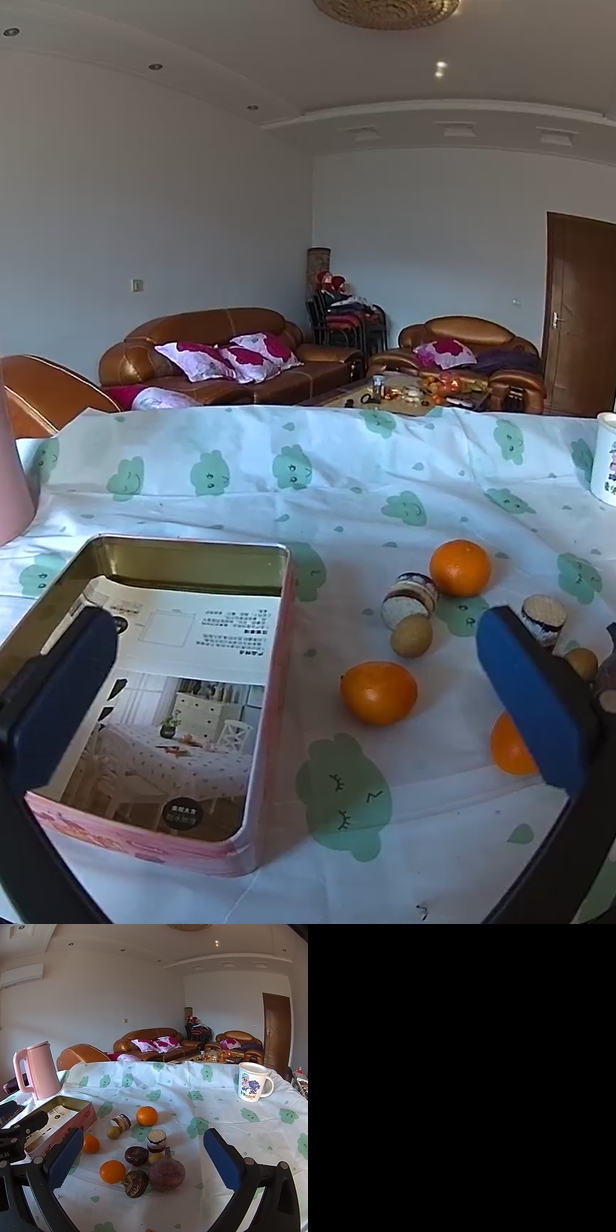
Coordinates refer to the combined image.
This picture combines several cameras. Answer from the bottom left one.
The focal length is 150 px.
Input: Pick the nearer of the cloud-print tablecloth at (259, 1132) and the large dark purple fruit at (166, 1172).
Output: Looks like the large dark purple fruit.
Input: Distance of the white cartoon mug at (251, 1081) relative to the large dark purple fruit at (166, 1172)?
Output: That's roughly 0.33 meters.
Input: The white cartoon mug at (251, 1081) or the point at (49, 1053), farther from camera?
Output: the point at (49, 1053)
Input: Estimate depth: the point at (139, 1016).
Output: Roughly 3.22 meters from the viewpoint.
